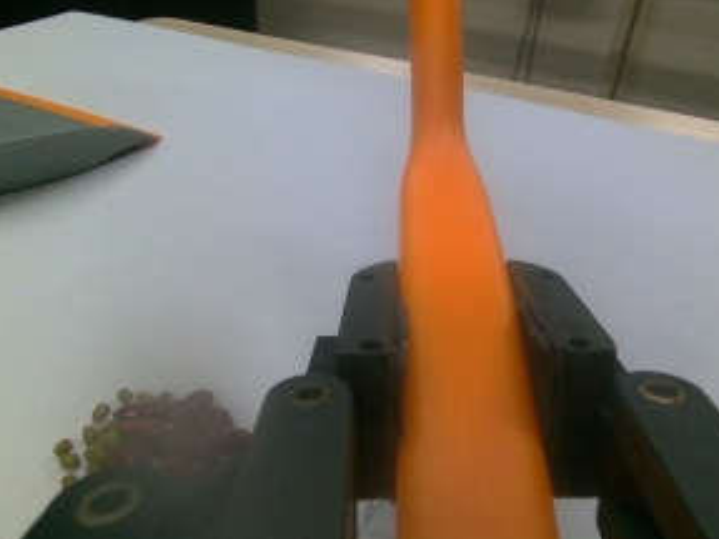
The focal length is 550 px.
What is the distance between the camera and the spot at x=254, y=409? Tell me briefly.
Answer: Its depth is about 0.166m.
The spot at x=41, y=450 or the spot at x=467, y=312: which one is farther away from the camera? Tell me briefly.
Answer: Probably the spot at x=41, y=450.
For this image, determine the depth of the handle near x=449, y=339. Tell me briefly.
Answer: Depth: 0.087m.
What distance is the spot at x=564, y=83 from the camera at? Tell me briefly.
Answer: 1.343m or so.
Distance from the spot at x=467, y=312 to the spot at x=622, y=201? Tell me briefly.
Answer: About 0.215m.
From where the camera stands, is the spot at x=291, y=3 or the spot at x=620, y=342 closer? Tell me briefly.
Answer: Closer: the spot at x=620, y=342
